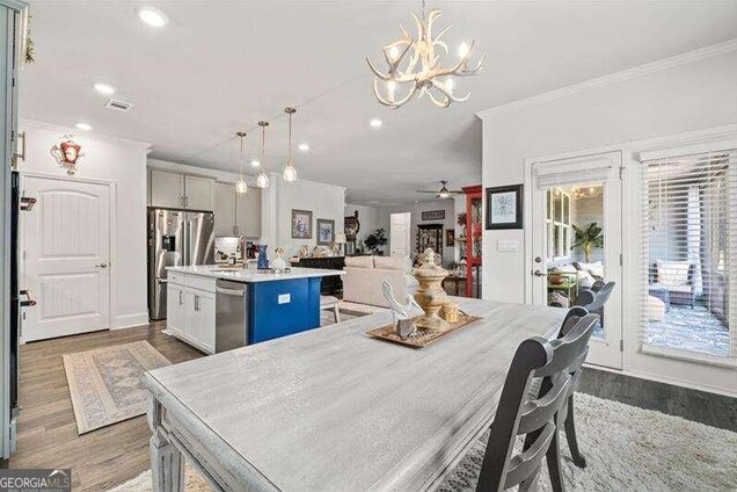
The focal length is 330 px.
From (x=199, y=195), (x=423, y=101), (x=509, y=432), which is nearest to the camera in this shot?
(x=509, y=432)

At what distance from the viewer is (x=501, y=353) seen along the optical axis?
1188 mm

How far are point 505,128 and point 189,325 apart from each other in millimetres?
4100

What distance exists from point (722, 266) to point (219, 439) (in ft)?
11.5

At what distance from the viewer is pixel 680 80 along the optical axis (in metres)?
2.64

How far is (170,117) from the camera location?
388 cm

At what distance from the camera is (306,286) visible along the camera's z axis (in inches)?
135

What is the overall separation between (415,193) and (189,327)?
7169 mm

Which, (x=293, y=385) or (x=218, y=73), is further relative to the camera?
(x=218, y=73)

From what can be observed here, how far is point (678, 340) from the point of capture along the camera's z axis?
8.70 ft

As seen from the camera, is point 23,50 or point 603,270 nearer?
point 23,50

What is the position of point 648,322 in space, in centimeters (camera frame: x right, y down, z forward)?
(236, 64, 279)

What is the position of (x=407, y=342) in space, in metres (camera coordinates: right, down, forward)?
(0.15, 0.37, 1.26)

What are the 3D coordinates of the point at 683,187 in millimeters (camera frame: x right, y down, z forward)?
(2519, -469, 2645)

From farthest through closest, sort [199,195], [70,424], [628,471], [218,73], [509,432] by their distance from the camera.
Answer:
[199,195]
[218,73]
[70,424]
[628,471]
[509,432]

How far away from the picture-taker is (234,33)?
2330 millimetres

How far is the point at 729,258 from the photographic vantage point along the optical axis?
2.46 metres

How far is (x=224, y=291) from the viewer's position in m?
3.20

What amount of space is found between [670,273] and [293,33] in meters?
3.47

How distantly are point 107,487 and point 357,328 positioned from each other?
146cm

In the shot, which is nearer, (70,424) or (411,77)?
(411,77)

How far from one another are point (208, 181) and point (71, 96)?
267 centimetres

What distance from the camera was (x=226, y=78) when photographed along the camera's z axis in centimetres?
297
